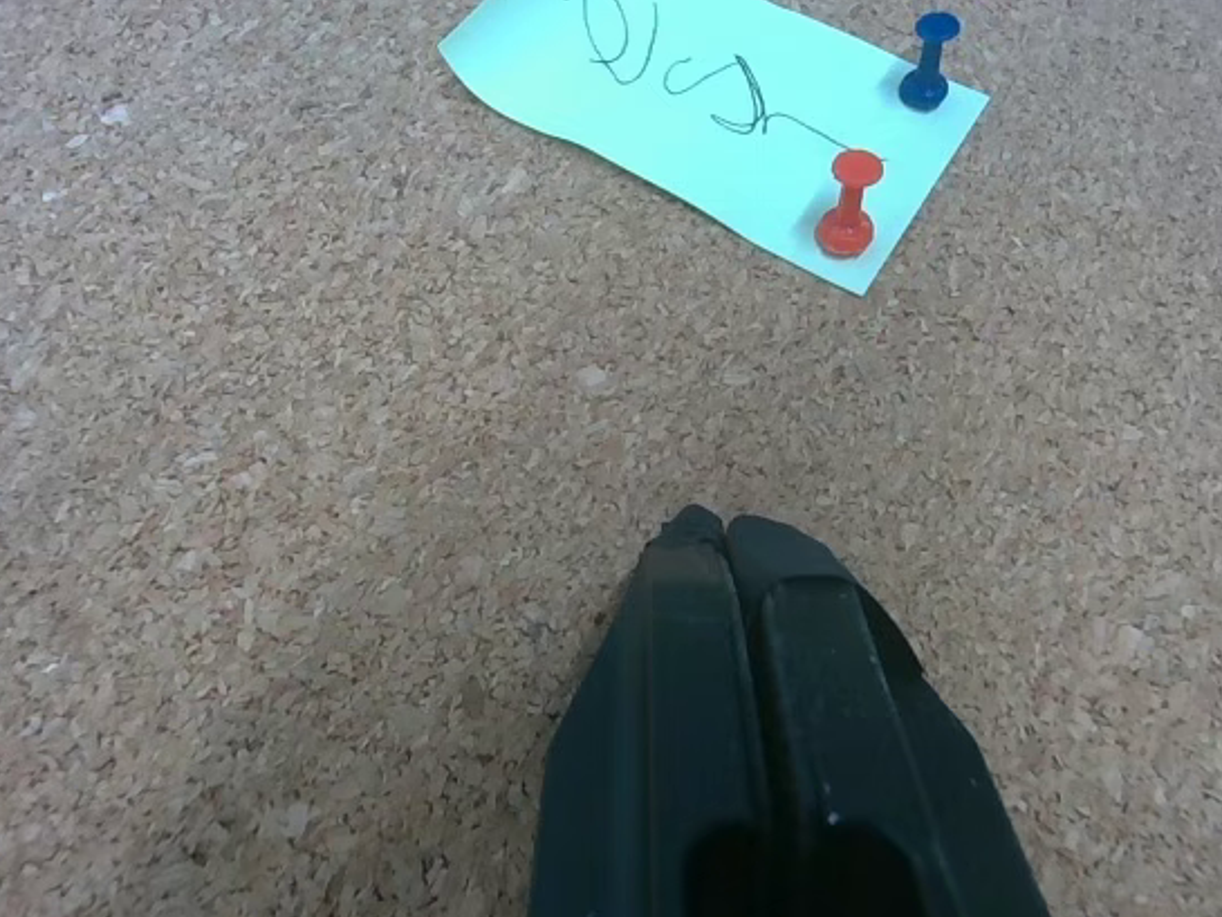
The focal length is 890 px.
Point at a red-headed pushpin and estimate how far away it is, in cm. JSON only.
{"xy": [844, 205], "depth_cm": 12.3}
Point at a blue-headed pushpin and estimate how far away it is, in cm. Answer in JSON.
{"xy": [927, 63], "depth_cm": 13.9}
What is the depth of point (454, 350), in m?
0.116
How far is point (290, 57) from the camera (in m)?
0.140
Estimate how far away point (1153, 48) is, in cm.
15.4
